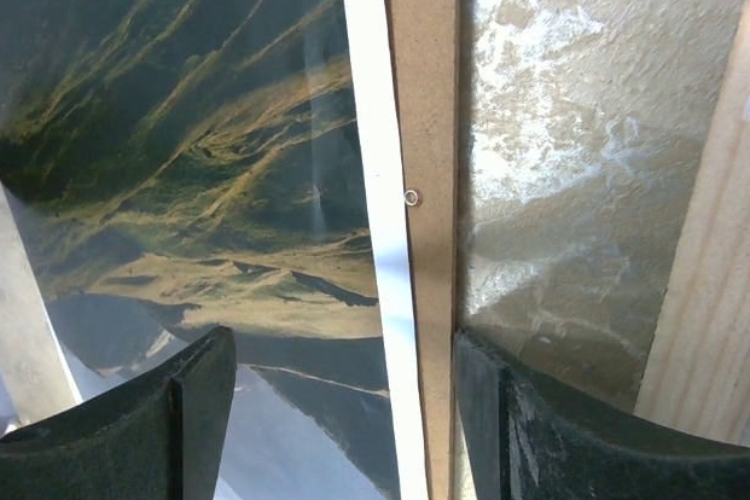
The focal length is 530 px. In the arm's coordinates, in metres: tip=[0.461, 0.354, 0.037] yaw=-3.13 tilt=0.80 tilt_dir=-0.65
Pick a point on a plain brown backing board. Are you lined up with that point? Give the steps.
Plain brown backing board: pixel (428, 151)
Where the gripper would land if lowered vertically: (381, 315)
Offset right in the picture ≈ 0.014 m
Offset up in the picture ≈ 0.052 m
Picture right, in the arm's axes = (cos(yaw), sin(yaw)) = (cos(-3.13), sin(-3.13)) = (-1.000, -0.012)
Picture up, in the arm's axes = (-sin(yaw), cos(yaw)) = (0.012, -1.000)
Move = offset right · picture right + offset up · picture up = 0.014 · (-1.000, -0.012) + 0.052 · (0.012, -1.000) = (-0.013, -0.052) m
Goal = tip + move = (0.461, 0.354) + (-0.013, -0.052) = (0.448, 0.302) m
Distance to move = √((-0.013)² + (-0.052)²) = 0.054 m
Lined up (within 0.02 m)? 0.054 ≥ 0.02, so no
